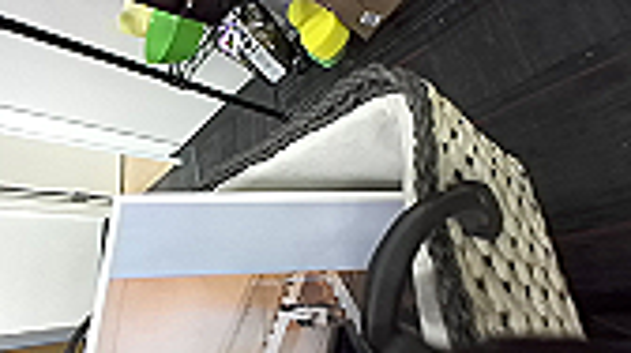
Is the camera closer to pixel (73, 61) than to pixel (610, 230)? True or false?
False.
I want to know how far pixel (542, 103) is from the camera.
Approx. 29.6 inches.
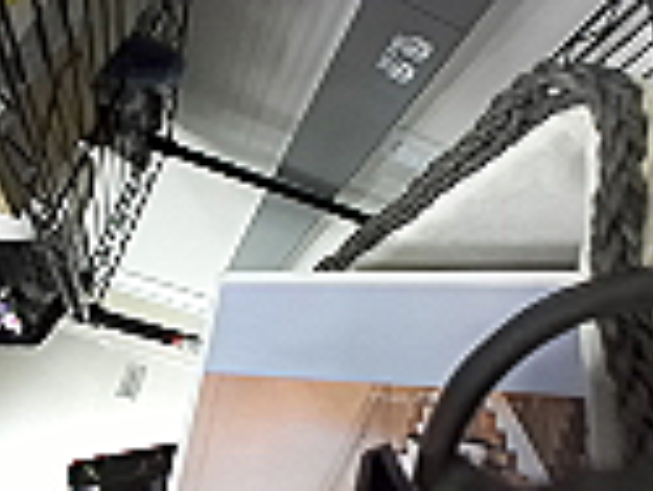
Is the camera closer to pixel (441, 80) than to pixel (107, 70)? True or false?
False.
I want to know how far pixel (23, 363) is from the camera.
Approx. 101.1 inches.
